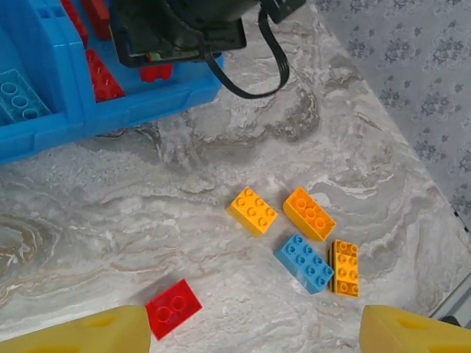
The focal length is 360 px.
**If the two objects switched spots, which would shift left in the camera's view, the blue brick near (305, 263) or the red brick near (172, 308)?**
The blue brick

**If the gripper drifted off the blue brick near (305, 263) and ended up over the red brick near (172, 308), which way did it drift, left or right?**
Left

